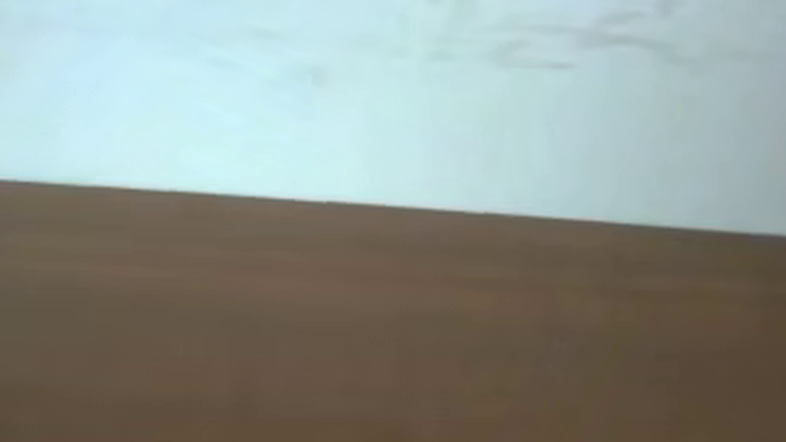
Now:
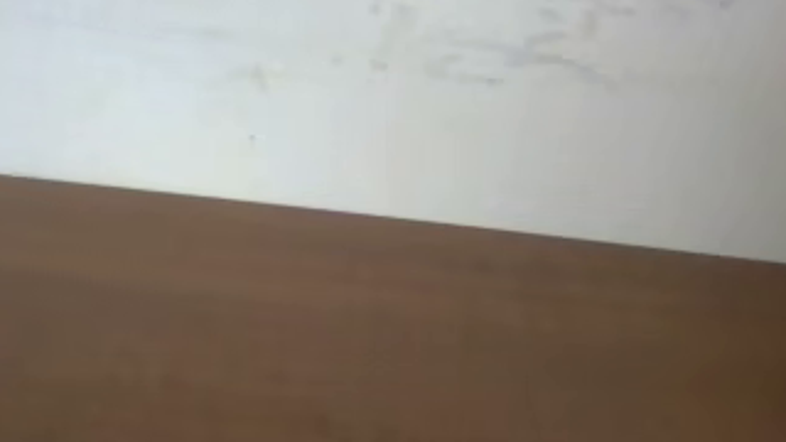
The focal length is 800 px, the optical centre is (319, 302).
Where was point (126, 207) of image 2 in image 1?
[192, 213]
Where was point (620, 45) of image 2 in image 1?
[700, 21]
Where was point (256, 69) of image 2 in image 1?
[317, 68]
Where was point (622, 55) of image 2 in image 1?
[703, 32]
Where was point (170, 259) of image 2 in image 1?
[238, 265]
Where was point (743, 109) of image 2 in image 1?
out of view
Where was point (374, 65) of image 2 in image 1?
[438, 56]
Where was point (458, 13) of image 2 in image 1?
out of view
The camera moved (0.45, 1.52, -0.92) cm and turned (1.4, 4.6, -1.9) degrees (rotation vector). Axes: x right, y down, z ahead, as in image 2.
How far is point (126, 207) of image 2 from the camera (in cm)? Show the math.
Same point in image 1: (192, 213)
Lens distortion: small
Corrected for the turn = (192, 213) rotated by (-1.4, -4.6, 1.9) degrees = (128, 226)
Parallax in y = 226 - 207 = 19 px
Pixels from centre = 226 - 302 = -76 px
Depth = (focal length * move down - pixels from centre * move ahead) / parallax = (800 * 1.52 - (-76) * (-0.92)) / 19 = (1216 - 69.92) / 19 = 1146.08 / 19 = 60.3 cm
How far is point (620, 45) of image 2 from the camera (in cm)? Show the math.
Same point in image 1: (700, 21)
Lens distortion: small
Corrected for the turn = (700, 21) rotated by (-1.4, -4.6, 1.9) degrees = (630, 63)
Parallax in y = 63 - 45 = 18 px
Pixels from centre = 63 - 302 = -239 px
Depth = (focal length * move down - pixels from centre * move ahead) / parallax = (800 * 1.52 - (-239) * (-0.92)) / 18 = (1216 - 219.88) / 18 = 996.12 / 18 = 55.3 cm
